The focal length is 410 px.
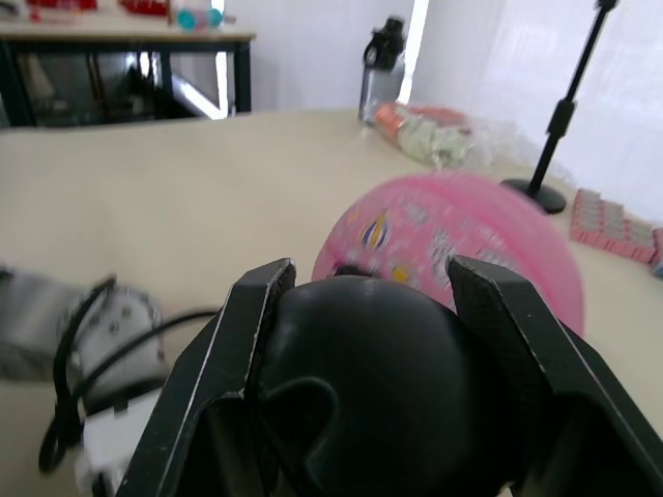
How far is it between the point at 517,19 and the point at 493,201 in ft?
2.382

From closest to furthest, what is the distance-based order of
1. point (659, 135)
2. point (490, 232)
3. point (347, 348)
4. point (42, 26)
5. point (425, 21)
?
point (347, 348)
point (490, 232)
point (659, 135)
point (425, 21)
point (42, 26)

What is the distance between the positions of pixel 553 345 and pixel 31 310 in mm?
278

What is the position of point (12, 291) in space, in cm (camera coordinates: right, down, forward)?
(-19.2, 2.8, 23.9)

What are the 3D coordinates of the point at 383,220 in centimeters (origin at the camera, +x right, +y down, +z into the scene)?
(3.1, -1.5, 23.9)

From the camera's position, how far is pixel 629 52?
2.049ft

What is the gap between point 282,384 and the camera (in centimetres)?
6.2

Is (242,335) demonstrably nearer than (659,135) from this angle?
Yes

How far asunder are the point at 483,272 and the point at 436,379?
1.02 inches

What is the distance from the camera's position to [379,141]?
81.0 centimetres

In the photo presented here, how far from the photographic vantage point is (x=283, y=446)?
0.061 m

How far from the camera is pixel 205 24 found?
1548 mm

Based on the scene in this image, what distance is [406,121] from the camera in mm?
738

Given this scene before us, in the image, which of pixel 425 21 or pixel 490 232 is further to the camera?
pixel 425 21

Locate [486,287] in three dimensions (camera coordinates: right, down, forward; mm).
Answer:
(29, 8, 74)

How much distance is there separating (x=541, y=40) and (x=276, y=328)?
0.873 meters

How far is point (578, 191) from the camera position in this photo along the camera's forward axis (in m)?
0.680

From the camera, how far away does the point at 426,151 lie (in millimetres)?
705

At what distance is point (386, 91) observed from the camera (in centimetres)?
84.9

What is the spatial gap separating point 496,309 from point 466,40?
958mm

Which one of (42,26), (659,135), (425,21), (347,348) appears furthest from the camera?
(42,26)

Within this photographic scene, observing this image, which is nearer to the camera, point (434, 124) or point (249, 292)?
point (249, 292)

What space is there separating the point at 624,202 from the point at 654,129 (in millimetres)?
119
